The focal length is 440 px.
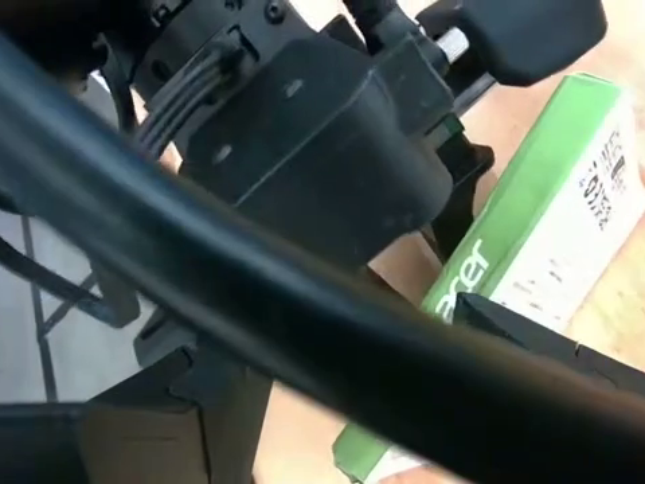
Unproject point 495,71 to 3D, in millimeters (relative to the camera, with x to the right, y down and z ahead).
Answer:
(46, -45, 114)

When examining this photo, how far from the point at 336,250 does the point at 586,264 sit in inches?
3.98

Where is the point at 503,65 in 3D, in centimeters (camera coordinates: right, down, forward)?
(4.7, -4.6, 11.2)

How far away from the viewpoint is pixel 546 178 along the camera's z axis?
0.366 ft

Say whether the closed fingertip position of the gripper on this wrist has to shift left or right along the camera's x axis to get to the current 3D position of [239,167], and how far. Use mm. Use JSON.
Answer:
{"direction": "left", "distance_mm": 27}

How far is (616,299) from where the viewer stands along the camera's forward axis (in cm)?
15.2

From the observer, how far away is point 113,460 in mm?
39

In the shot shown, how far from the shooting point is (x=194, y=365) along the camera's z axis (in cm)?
6.9

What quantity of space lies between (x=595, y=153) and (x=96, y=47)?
134 mm

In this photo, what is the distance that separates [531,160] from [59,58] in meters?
0.121

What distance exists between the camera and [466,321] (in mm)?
96

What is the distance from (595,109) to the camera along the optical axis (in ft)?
0.357

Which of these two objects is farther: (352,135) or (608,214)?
(608,214)

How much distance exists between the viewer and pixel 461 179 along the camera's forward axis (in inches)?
5.94

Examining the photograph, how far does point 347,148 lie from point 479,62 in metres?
0.063

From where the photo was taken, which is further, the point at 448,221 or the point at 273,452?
the point at 273,452

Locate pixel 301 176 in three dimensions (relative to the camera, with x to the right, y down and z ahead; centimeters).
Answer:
(-0.3, -1.1, 7.3)

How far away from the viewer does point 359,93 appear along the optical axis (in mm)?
72

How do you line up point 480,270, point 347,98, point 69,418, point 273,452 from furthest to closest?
point 273,452 > point 480,270 > point 347,98 > point 69,418

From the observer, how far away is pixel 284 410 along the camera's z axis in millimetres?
215

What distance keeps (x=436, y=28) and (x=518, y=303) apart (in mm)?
80

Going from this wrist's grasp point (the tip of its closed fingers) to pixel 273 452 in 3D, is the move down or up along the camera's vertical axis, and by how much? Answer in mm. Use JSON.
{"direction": "down", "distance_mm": 84}

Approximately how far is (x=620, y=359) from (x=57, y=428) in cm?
17.0

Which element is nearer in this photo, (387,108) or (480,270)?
(387,108)

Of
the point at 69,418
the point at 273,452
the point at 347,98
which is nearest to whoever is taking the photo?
the point at 69,418

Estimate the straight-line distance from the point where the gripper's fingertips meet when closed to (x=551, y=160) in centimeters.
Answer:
6.1

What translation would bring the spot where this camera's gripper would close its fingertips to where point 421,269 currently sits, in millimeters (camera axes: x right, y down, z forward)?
(30, -6, 83)
